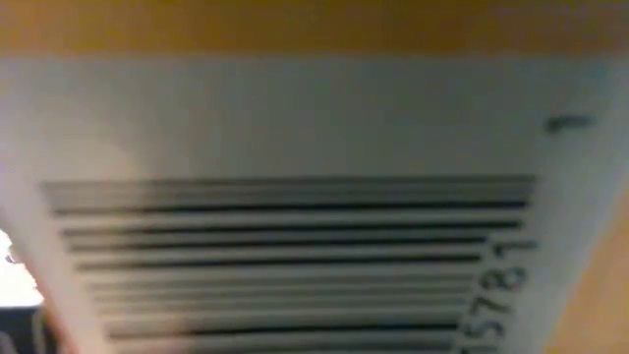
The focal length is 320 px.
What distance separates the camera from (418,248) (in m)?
0.032

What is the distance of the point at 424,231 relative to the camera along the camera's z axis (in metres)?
0.032

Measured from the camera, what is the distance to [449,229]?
0.104ft

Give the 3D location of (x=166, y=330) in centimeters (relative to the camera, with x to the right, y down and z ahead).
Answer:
(-1.7, 1.7, 3.6)

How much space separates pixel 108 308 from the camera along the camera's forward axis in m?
0.035

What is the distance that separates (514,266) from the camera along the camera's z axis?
1.31 inches

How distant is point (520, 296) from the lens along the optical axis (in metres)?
0.035

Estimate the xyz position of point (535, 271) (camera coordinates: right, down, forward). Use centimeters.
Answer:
(2.4, 1.0, 3.4)

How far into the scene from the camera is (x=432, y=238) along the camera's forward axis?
3.2 centimetres

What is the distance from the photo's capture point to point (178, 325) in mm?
36

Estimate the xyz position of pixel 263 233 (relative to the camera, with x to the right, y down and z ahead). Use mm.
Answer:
(-5, 5, 31)

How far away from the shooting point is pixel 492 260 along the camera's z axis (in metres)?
0.033
